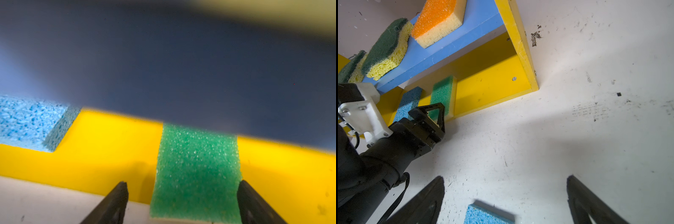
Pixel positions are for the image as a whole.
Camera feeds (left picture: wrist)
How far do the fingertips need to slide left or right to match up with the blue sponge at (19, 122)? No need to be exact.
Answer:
left by 137 mm
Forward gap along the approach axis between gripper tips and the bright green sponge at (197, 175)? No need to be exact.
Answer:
8 mm
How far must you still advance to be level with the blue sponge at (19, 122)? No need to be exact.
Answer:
41 mm
